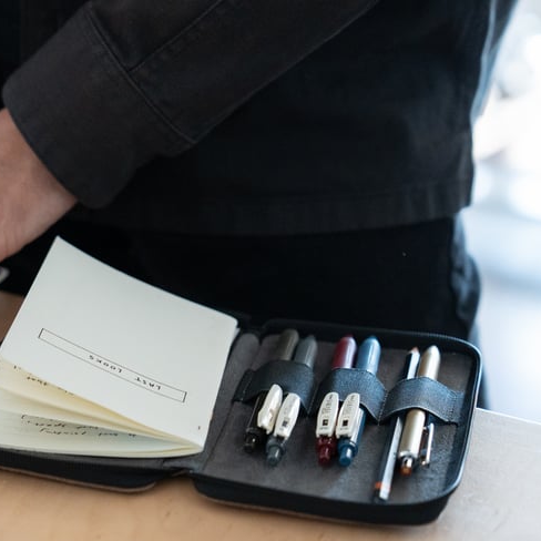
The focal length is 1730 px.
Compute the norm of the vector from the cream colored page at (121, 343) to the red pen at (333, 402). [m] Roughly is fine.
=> 0.14 m
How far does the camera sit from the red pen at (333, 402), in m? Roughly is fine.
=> 1.04 m
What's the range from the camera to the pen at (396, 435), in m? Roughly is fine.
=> 1.01 m
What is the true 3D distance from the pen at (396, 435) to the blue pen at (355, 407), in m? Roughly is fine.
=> 0.03 m
